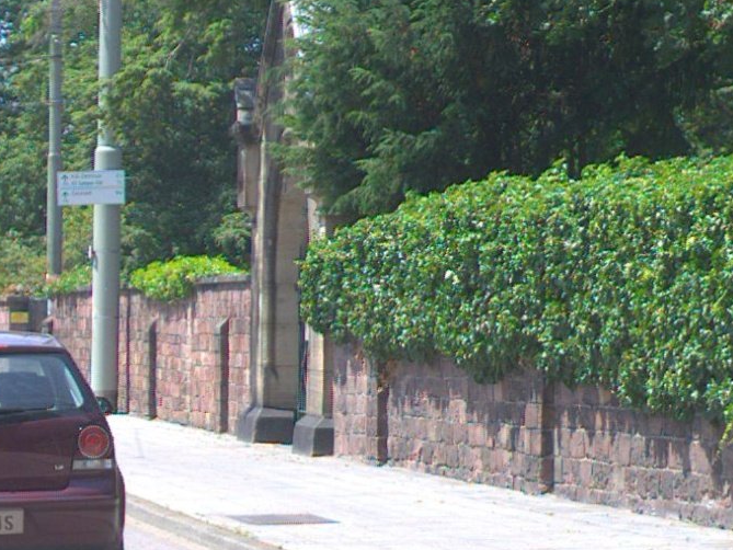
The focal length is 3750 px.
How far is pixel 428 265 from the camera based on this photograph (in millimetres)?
33869

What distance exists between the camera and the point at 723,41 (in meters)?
36.2

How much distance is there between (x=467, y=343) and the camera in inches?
1290

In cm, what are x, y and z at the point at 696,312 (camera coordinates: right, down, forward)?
(217, 25, 2460)

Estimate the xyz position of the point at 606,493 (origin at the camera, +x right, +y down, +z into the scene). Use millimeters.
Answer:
(1815, 1644, 28301)

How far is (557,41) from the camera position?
37307mm

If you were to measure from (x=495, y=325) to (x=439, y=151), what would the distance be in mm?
4927

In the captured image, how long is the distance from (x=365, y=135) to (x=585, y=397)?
865 centimetres

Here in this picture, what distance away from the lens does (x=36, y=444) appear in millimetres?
18875

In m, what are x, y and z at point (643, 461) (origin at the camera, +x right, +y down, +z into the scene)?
(2.02, 1.36, 27.33)

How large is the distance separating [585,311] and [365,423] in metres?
11.1

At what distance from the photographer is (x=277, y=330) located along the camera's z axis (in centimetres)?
4488

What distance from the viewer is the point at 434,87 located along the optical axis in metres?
35.6

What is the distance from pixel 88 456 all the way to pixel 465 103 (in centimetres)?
1726

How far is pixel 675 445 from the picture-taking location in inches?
1040

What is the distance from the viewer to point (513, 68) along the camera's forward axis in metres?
35.8
